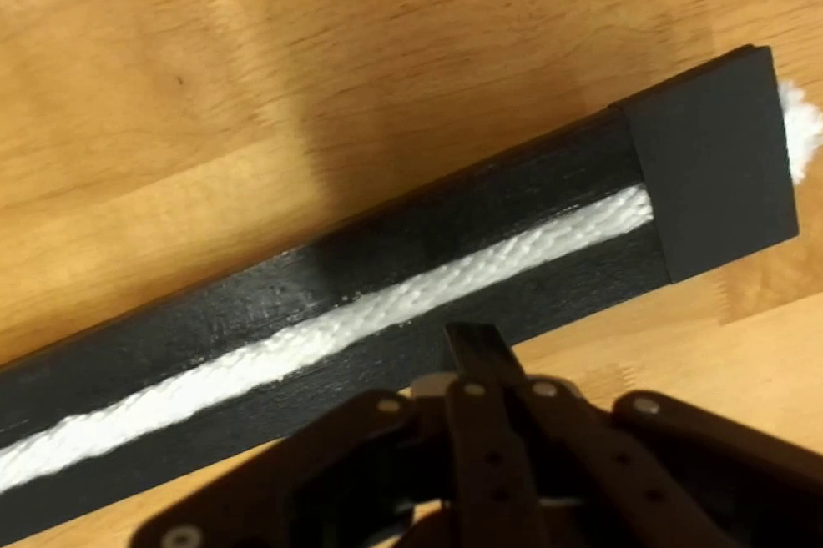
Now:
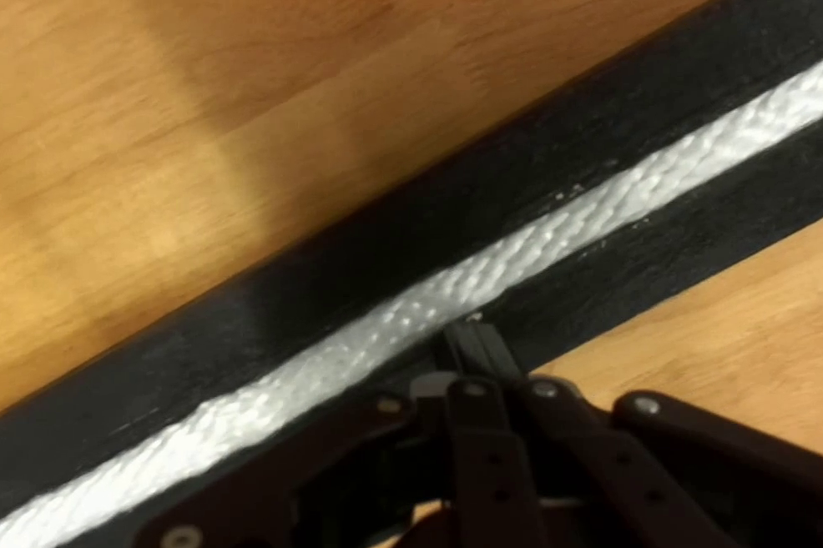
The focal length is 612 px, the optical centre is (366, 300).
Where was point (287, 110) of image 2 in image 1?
[167, 185]
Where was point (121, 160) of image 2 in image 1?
[27, 208]
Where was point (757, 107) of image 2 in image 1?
[495, 250]
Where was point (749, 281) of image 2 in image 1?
[533, 357]
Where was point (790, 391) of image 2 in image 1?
hidden
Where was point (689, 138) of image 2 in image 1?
[444, 266]
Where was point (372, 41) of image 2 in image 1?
[239, 140]
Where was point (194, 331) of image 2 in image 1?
[59, 365]
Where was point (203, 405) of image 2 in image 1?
[64, 420]
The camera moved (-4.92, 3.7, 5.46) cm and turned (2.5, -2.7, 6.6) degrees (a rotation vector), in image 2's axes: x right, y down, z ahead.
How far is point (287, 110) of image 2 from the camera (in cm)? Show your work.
Same point in image 1: (167, 185)
Lens distortion: small
Without the rotation = (167, 185) rotated by (-2.5, 2.7, -6.6) degrees = (189, 235)
Disparity in y = 235 - 110 = 125 px
Pixels from centre = 235 - 300 = -65 px
Depth = (focal length * move down - pixels from centre * move ahead) / disparity = (612 * 3.7 - (-65) * 5.46) / 125 = (2264.4 - (-354.9)) / 125 = 2619.3 / 125 = 21.0 cm
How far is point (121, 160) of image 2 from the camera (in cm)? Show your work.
Same point in image 1: (27, 208)
Lens distortion: small
Without the rotation = (27, 208) rotated by (-2.5, 2.7, -6.6) degrees = (59, 274)
Disparity in y = 274 - 160 = 114 px
Pixels from centre = 274 - 300 = -26 px
Depth = (focal length * move down - pixels from centre * move ahead) / disparity = (612 * 3.7 - (-26) * 5.46) / 114 = (2264.4 - (-141.96)) / 114 = 2406.36 / 114 = 21.1 cm
